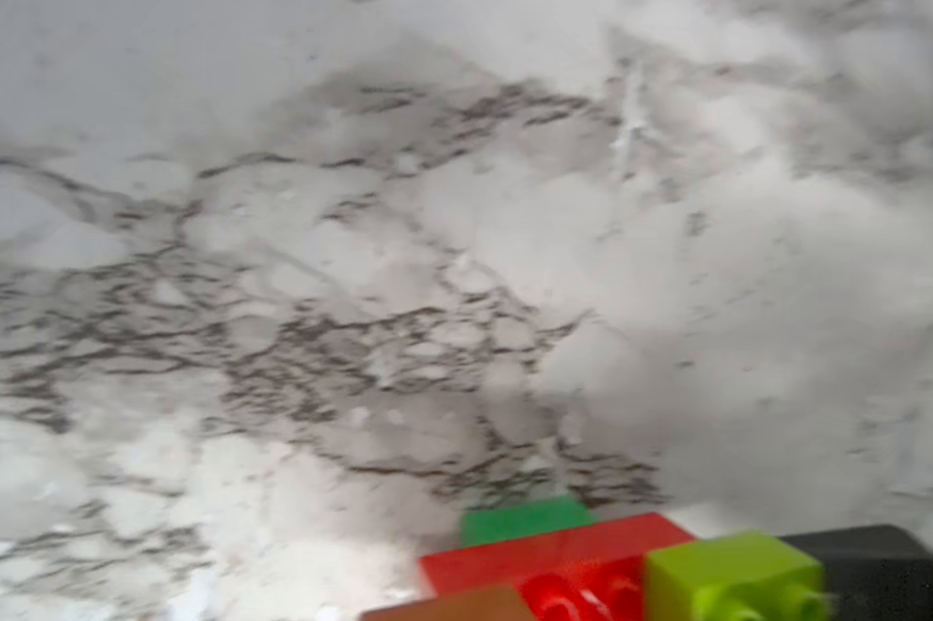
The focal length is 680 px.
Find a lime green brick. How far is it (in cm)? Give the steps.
Location: (733, 596)
Endpoints: (646, 598), (824, 595)
Apparent size = √((824 − 646)² + (598 − 595)²) = 178 px
Actual size ≈ 3.6 cm
Distance from the camera = focal length × actual size / apparent size = 680 × 3.6 / 178 = 13.8 cm
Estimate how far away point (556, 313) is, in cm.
18.7
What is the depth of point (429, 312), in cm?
17.4
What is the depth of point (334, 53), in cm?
16.2
